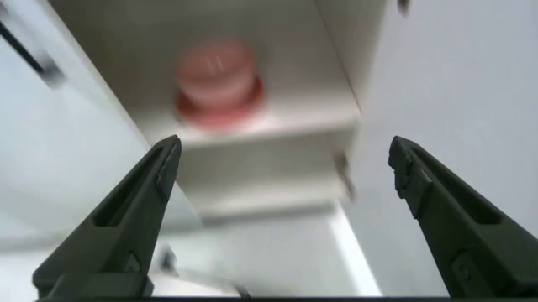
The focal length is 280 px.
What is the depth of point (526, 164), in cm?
19.5
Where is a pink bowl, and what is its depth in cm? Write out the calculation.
Pixel: (213, 70)
Endpoints: (176, 75), (254, 75)
Span in the image = 254 − 176 = 78 px
Physical span ≈ 13.6 cm
Depth = focal length × physical span ÷ span in the image = 280 × 13.6 ÷ 78 = 48.8 cm
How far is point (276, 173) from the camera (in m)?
0.73
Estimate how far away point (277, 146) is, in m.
0.77
